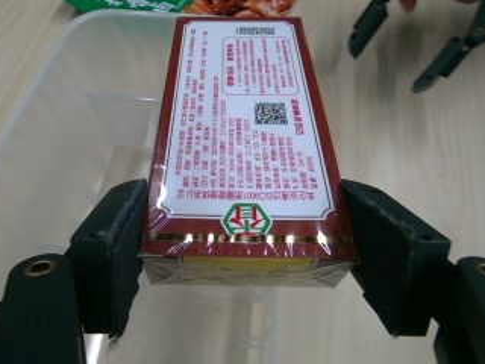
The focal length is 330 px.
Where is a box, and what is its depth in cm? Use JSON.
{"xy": [247, 220], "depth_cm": 8.3}
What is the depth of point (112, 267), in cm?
6.6
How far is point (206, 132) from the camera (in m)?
0.098
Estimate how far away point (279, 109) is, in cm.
10.3
